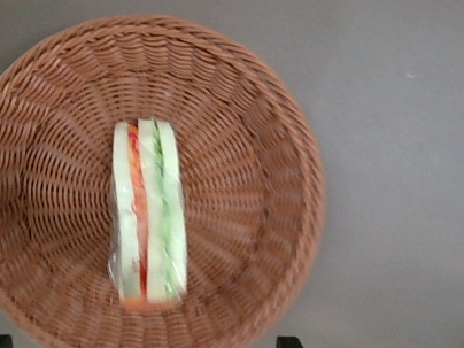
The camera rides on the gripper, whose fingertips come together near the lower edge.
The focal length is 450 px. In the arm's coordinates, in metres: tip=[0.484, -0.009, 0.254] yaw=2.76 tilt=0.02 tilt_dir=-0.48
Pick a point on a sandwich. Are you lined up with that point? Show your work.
Sandwich: pixel (147, 214)
Going straight down, the gripper lands at: (169, 233)
Gap right in the picture: about -0.016 m
Gap up in the picture: about 0.014 m
Picture right, in the arm's axes = (cos(yaw), sin(yaw)) = (cos(2.76), sin(2.76)) = (-0.928, 0.372)
Picture up, in the arm's axes = (-sin(yaw), cos(yaw)) = (-0.372, -0.928)
Move = gap right * picture right + gap up * picture up = -0.016 * (-0.928, 0.372) + 0.014 * (-0.372, -0.928) = (0.010, -0.019) m
New position = tip + move = (0.484, -0.009) + (0.010, -0.019) = (0.494, -0.028) m
Length of the move = sqrt(0.010^2 + (-0.019)^2) = 0.021 m
Lined up (within 0.02 m)? 0.021 >= 0.02, so no
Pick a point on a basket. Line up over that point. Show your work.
Basket: pixel (18, 165)
Going straight down, the gripper lands at: (169, 233)
Gap right in the picture: about -0.136 m
Gap up in the picture: about 0.046 m
Picture right, in the arm's axes = (cos(yaw), sin(yaw)) = (cos(2.76), sin(2.76)) = (-0.928, 0.372)
Picture up, in the arm's axes = (-sin(yaw), cos(yaw)) = (-0.372, -0.928)
Move = gap right * picture right + gap up * picture up = -0.136 * (-0.928, 0.372) + 0.046 * (-0.372, -0.928) = (0.109, -0.093) m
New position = tip + move = (0.484, -0.009) + (0.109, -0.093) = (0.593, -0.102) m
Length of the move = sqrt(0.109^2 + (-0.093)^2) = 0.143 m
Lined up before moving (within 0.02 m)? 0.143 >= 0.02, so no
